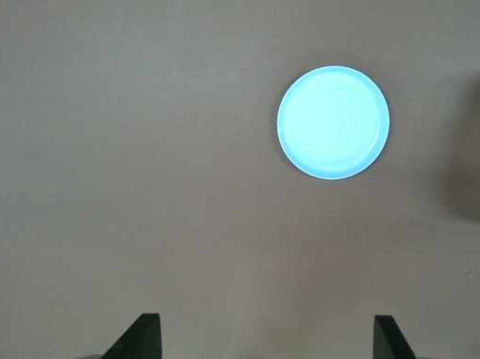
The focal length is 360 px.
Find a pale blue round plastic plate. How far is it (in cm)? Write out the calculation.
Position in the image: (333, 122)
Opposite edges: (333, 66), (333, 178)
Span in pixels = 178 − 66 = 112 px
True span ≈ 18.3 cm
Distance = focal length × true span / span in pixels = 360 × 18.3 / 112 = 58.8 cm
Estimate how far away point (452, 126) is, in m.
0.607
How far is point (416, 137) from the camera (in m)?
0.615
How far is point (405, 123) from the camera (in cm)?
61.0
